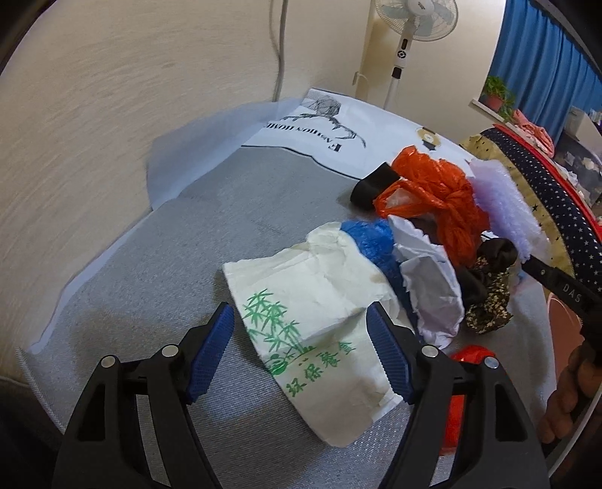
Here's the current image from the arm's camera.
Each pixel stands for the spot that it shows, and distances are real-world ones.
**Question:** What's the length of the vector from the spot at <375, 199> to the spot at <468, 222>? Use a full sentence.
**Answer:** In the real scene, the spot at <375, 199> and the spot at <468, 222> are separated by 9.5 centimeters, point to point.

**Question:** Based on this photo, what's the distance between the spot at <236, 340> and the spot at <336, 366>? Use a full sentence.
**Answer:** The distance of the spot at <236, 340> from the spot at <336, 366> is about 5.9 centimeters.

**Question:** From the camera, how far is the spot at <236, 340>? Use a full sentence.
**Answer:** The estimated depth of the spot at <236, 340> from the camera is 12.4 centimeters.

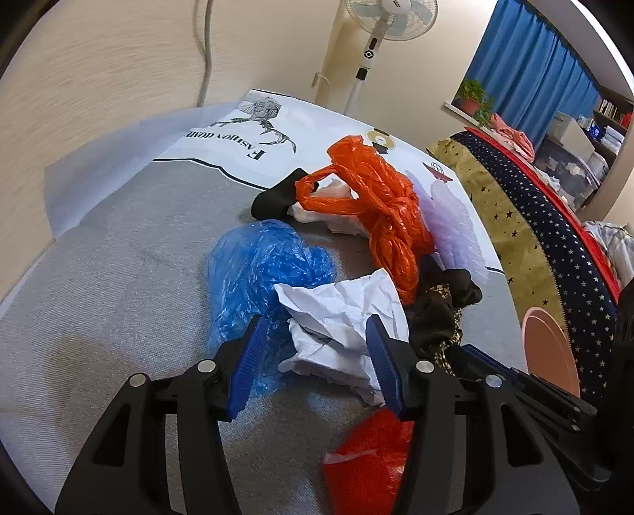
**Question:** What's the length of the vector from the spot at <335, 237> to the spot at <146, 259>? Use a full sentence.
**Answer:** In the real scene, the spot at <335, 237> and the spot at <146, 259> are separated by 15.6 centimeters, point to point.

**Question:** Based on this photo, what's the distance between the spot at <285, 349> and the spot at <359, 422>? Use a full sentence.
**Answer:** The distance of the spot at <285, 349> from the spot at <359, 422> is about 6.2 centimeters.

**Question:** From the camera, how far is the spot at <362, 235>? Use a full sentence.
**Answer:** The estimated depth of the spot at <362, 235> from the camera is 22.3 centimeters.

